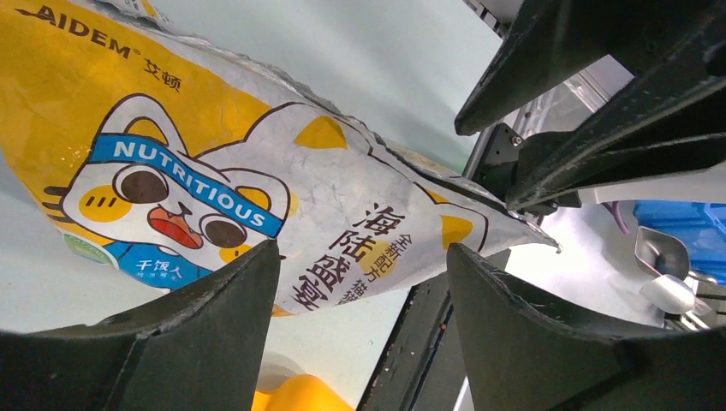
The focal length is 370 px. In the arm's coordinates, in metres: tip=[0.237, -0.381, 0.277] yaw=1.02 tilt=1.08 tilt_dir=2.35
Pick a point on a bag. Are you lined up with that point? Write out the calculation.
Bag: at (325, 205)
Where the gripper would land if lowered vertically: (309, 253)
Offset right in the picture: about -0.001 m
Offset up in the picture: about 0.024 m
Picture right, in the arm's axes = (cos(yaw), sin(yaw)) = (cos(1.02), sin(1.02)) = (0.523, 0.852)
Picture up, in the arm's axes = (-sin(yaw), cos(yaw)) = (-0.852, 0.523)
Move = offset right * picture right + offset up * picture up = -0.001 * (0.523, 0.852) + 0.024 * (-0.852, 0.523) = (-0.021, 0.012) m
Goal = tip + move = (0.237, -0.381) + (-0.021, 0.012) = (0.216, -0.369) m
Length of the move = sqrt((-0.021)^2 + 0.012^2) = 0.024 m
Lined up (within 0.02 m)? 0.024 >= 0.02, so no
